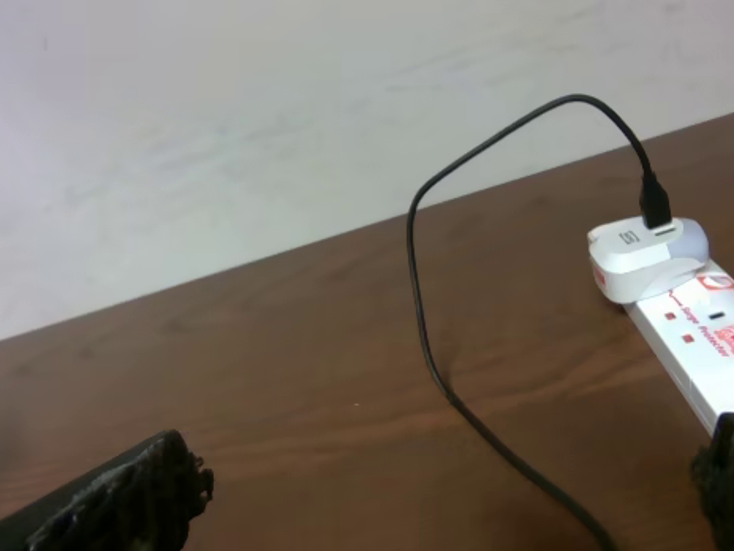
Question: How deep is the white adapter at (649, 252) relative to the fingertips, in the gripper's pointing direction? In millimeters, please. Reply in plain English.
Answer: Moving straight along its axis, the tool tip reaches the level of the white adapter at (649, 252) after 225 millimeters.

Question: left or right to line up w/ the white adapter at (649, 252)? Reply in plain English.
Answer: Compared with the jaws, the white adapter at (649, 252) is off to the right.

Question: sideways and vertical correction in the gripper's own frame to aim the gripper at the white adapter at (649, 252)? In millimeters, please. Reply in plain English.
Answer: The in-plane displacement from the gripper axis to the white adapter at (649, 252) amounts to 130 millimeters right and 44 millimeters down.

